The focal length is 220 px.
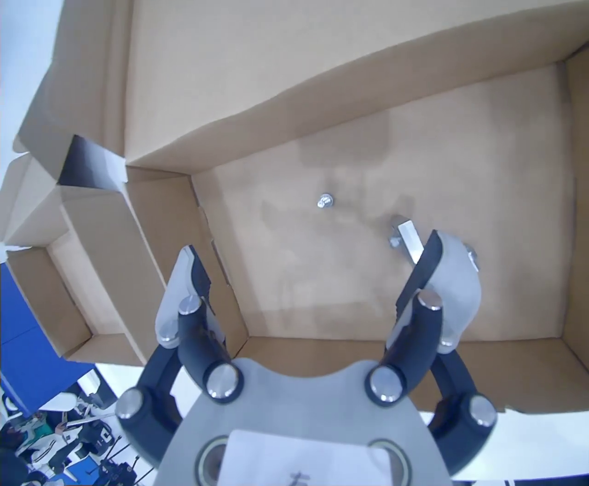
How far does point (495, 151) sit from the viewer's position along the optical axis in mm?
141

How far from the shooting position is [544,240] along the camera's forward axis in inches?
5.76

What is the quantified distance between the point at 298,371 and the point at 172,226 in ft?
0.58

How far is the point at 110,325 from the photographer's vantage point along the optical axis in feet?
1.23

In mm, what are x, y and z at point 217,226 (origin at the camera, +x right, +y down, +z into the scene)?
(-89, -7, 227)

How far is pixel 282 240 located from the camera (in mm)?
209

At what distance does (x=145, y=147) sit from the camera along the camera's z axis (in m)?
0.15

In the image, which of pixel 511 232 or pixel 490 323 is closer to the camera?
pixel 511 232

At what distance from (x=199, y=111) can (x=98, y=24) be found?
0.417 feet

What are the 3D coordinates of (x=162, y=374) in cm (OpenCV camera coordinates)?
(-4.9, 4.9, 7.2)

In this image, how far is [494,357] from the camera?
168 mm

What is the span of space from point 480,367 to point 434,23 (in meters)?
0.22

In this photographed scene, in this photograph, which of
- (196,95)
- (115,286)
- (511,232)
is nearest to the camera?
(196,95)

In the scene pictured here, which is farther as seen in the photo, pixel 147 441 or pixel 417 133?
pixel 417 133

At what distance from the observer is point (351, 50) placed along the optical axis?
95mm

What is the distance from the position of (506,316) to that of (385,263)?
100 mm

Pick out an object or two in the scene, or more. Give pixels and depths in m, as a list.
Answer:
- white label (298,459): 0.042 m

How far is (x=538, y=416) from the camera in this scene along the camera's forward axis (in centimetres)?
18.7
